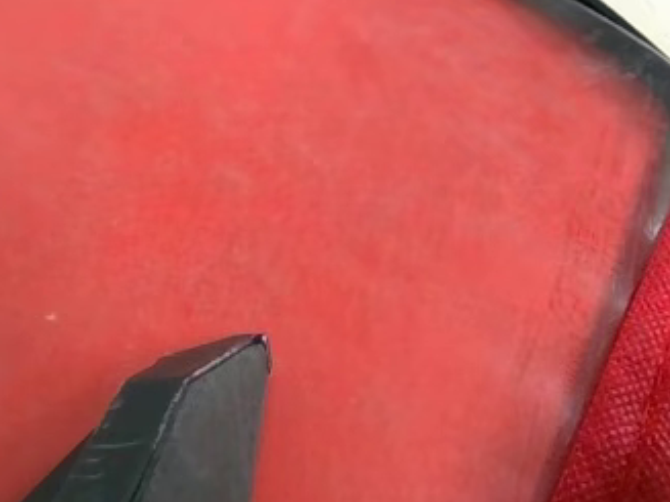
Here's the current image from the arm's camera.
Let me know the depth of the spot at (x=21, y=416). (Unit: inches)
Answer: about 4 inches
Let me know the depth of the spot at (x=580, y=166). (Unit: inches)
Answer: about 6 inches
Let me know the depth of the spot at (x=150, y=414). (Unit: inches)
Answer: about 3 inches
Let me know the depth of the spot at (x=607, y=291). (Unit: inches)
Answer: about 5 inches
Let me know the depth of the spot at (x=429, y=62). (Unit: inches)
Answer: about 6 inches
Let me know the depth of the spot at (x=201, y=15). (Unit: inches)
Answer: about 6 inches
Give me the range from the camera to the spot at (x=548, y=324). (Unit: inches)
Answer: about 5 inches
